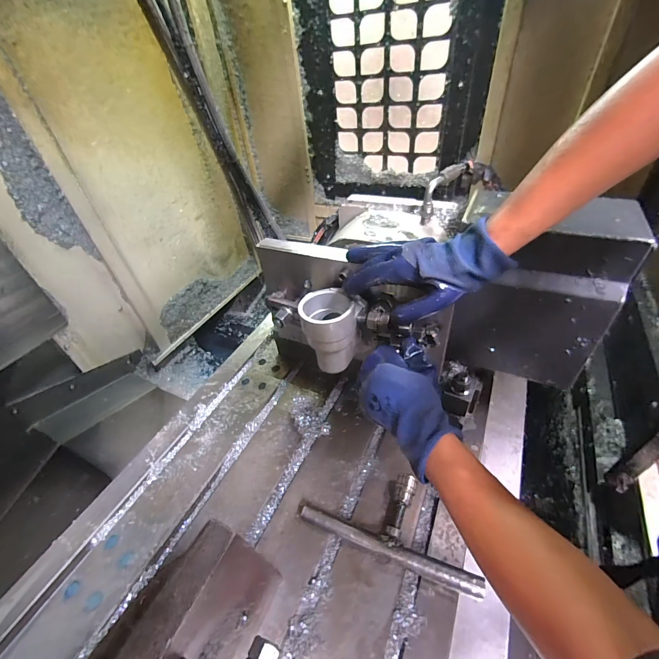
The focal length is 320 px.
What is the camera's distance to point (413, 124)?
110.2 centimetres

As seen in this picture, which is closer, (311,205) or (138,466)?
(138,466)

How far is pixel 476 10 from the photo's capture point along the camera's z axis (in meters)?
0.853

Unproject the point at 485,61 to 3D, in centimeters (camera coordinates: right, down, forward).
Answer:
(44.8, -76.8, 93.0)

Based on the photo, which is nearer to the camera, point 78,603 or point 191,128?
point 78,603

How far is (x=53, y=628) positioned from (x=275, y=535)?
11.29 inches

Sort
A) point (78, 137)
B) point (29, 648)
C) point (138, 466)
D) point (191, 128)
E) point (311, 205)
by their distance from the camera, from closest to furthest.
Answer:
point (29, 648)
point (138, 466)
point (78, 137)
point (191, 128)
point (311, 205)

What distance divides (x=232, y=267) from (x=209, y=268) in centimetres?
13.1

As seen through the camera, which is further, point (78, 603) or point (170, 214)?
point (170, 214)

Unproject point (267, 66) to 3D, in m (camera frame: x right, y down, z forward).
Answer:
(-0.221, -0.940, 1.158)

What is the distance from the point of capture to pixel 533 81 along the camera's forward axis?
3.158ft

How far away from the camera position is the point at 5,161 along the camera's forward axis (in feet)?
2.495

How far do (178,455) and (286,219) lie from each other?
47.92 inches

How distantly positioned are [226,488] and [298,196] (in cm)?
126.3

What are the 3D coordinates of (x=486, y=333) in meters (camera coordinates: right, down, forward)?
(0.230, 0.006, 0.475)

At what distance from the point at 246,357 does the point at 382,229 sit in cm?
42.2

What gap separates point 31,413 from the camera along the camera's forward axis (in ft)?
3.046

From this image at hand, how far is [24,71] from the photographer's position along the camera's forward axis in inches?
29.50

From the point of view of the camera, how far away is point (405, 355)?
1.338 feet

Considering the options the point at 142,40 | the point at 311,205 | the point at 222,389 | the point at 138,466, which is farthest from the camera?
the point at 311,205

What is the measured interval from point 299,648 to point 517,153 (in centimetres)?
135.5

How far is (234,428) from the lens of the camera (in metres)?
0.602

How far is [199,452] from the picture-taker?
56.9cm
